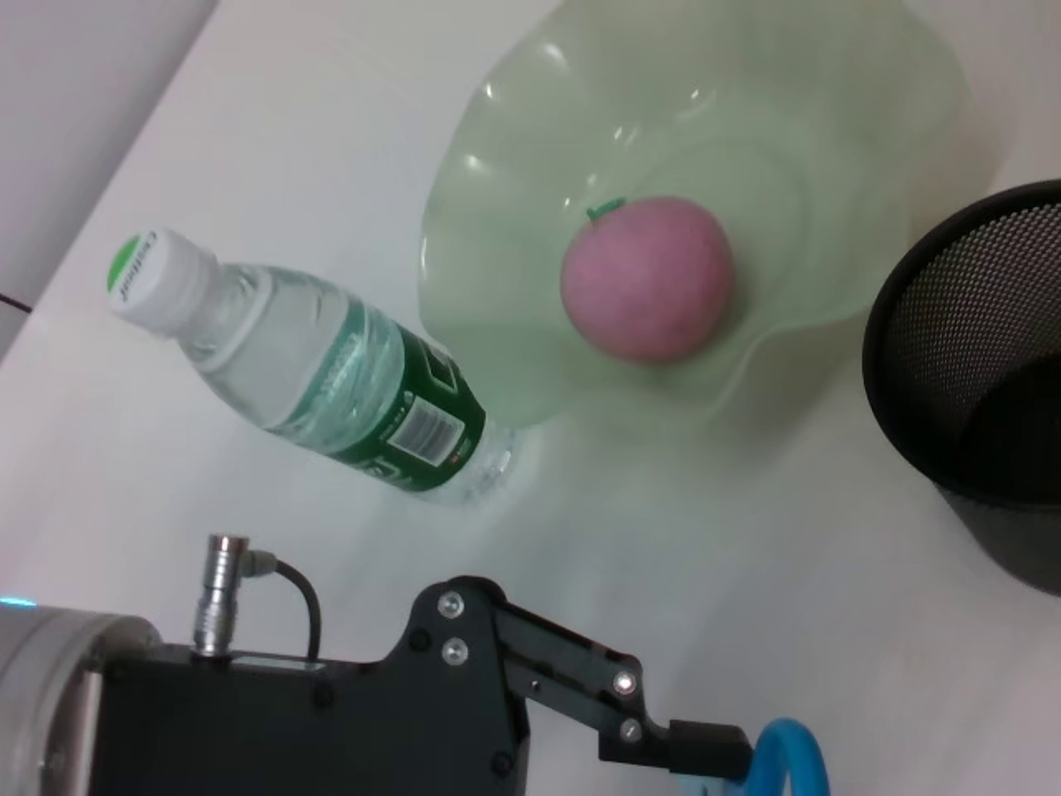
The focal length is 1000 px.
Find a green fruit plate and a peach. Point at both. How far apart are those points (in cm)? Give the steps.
Green fruit plate: at (796, 100), depth ≈ 40.8 cm
Peach: at (647, 276), depth ≈ 36.1 cm
Offset in the image plane ≈ 10.0 cm
Depth offset = 40.8 - 36.1 = 4.7 cm
Straight-line distance = √(offset in the image plane² + depth offset²) = √(10.0² + 4.7²) = 11.0 cm
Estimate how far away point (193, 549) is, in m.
0.523
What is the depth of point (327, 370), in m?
0.350
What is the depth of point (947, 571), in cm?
32.0
